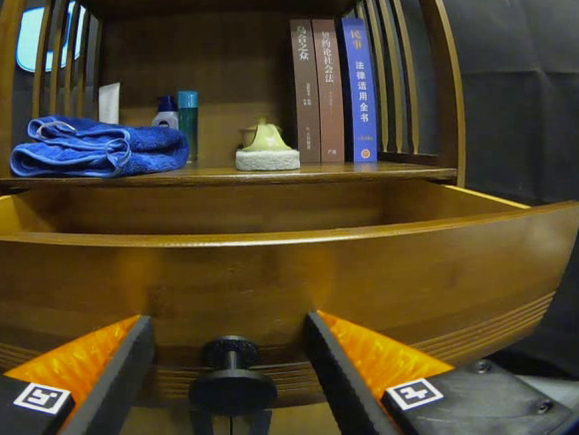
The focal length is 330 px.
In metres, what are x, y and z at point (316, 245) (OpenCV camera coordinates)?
(0.012, 0.014, 0.144)

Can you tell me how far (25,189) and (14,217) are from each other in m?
0.046

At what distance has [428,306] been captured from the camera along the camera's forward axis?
168 millimetres

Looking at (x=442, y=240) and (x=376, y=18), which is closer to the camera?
(x=442, y=240)

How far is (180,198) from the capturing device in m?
0.369

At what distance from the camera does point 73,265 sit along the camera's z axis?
124mm

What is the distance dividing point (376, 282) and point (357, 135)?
380 millimetres

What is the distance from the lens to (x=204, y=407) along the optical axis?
0.373 feet

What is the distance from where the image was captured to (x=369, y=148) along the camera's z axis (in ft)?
1.610

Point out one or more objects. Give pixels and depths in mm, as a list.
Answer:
- wooden drawer (221, 279): 139 mm
- folded blue towel (97, 148): 289 mm

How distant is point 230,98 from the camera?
598 millimetres

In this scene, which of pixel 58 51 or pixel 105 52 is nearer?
pixel 58 51

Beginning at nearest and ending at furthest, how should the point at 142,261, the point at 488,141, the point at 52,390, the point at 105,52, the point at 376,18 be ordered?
the point at 52,390
the point at 142,261
the point at 376,18
the point at 105,52
the point at 488,141

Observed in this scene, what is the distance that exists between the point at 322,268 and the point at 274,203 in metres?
0.254

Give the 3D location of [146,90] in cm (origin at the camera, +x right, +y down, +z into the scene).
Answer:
(-27.9, -29.2, 56.3)

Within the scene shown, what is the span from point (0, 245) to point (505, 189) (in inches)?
40.60

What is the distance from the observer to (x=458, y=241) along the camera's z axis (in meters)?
0.162

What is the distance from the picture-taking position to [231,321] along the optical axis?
145mm
